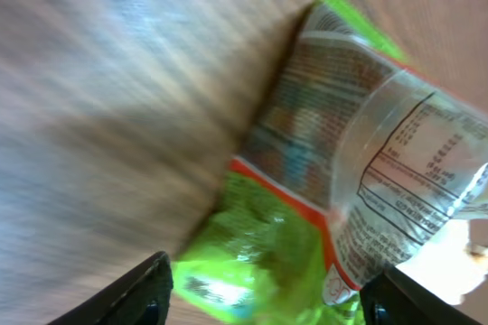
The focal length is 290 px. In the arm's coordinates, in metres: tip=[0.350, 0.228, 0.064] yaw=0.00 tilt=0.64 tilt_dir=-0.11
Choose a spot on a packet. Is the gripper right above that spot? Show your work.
Packet: pixel (371, 153)
Where the gripper would land: (181, 178)
Offset right in the image ≈ 0.039 m
Offset up in the image ≈ 0.033 m
Image right, in the arm's axes = (cos(yaw), sin(yaw)) = (cos(0.00), sin(0.00)) = (1.000, 0.000)
Image up, in the arm's axes = (-sin(yaw), cos(yaw)) = (0.000, 1.000)
Move = offset right · image right + offset up · image up = 0.039 · (1.000, 0.000) + 0.033 · (0.000, 1.000) = (0.039, 0.033) m
Goal = tip + move = (0.350, 0.228) + (0.039, 0.033) = (0.389, 0.261) m
Distance to move = √(0.039² + 0.033²) = 0.051 m
Lined up (within 0.02 m)? 0.051 ≥ 0.02, so no
